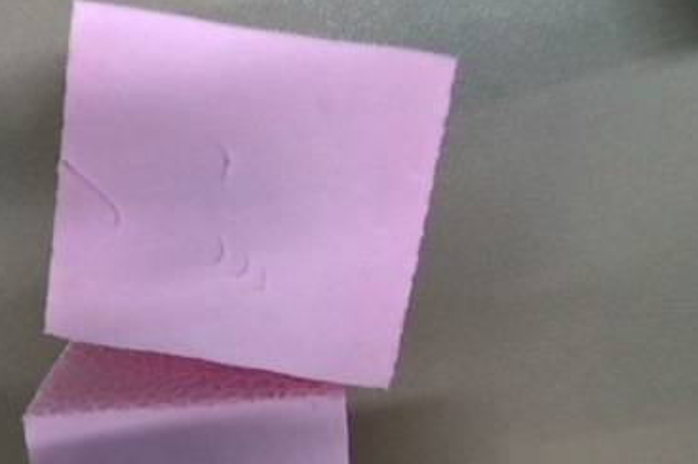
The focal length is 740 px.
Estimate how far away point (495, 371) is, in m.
0.188
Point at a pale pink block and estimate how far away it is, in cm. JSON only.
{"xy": [246, 170], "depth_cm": 11.9}
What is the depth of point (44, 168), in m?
0.179
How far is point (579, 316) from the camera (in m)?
0.183
